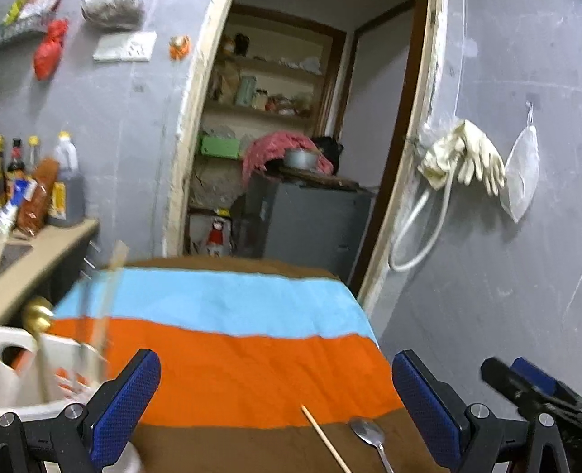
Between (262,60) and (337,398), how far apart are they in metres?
2.067

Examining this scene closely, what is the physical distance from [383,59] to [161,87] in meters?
1.288

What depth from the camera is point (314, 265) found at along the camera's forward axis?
52.48 inches

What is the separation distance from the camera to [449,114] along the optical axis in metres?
0.812

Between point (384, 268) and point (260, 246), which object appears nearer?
point (384, 268)

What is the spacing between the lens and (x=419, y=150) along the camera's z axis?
80.0cm

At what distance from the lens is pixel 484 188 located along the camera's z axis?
686 mm

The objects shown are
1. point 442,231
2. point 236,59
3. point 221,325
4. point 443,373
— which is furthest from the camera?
point 236,59

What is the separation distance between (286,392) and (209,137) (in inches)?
68.73

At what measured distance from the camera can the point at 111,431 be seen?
0.054 meters

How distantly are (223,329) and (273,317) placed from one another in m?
0.086

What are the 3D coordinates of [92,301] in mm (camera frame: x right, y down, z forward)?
(-291, 86, 323)

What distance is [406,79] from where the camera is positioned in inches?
34.16

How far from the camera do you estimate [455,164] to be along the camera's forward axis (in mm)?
700

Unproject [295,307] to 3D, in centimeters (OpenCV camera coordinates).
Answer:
(0.8, 11.8, 45.3)

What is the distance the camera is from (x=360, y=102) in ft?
5.170

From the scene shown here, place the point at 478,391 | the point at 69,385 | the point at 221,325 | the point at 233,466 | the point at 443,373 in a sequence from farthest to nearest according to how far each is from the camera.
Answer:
the point at 443,373 → the point at 478,391 → the point at 221,325 → the point at 233,466 → the point at 69,385

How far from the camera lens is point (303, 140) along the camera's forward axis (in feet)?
5.716

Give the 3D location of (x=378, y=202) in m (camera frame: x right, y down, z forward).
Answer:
(0.327, -0.134, 1.010)

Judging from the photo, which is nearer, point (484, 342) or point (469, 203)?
point (484, 342)

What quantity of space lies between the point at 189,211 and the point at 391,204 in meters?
1.505

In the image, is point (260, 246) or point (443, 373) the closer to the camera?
point (443, 373)

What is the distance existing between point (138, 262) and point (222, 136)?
160.8cm
